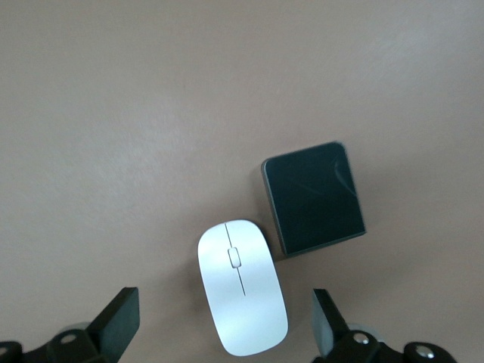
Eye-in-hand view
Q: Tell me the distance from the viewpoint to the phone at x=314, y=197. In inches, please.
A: 9.5 inches.
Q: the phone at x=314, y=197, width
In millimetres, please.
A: 72 millimetres.
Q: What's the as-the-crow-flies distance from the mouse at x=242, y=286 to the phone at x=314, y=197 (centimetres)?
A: 9.1 centimetres.
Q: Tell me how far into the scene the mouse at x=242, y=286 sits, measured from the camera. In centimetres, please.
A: 22.4 centimetres.
